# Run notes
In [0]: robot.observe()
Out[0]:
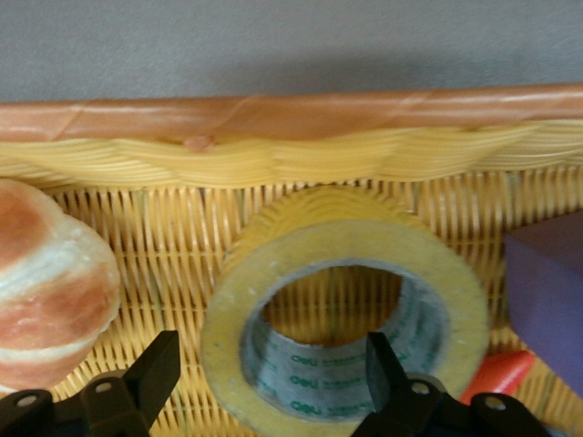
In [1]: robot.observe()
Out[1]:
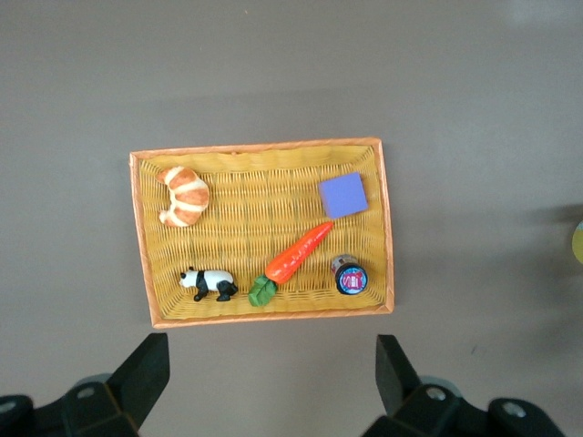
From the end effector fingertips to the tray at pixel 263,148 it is four hundred twenty-eight millimetres.
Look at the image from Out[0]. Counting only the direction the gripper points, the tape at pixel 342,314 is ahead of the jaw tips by twenty-eight millimetres.
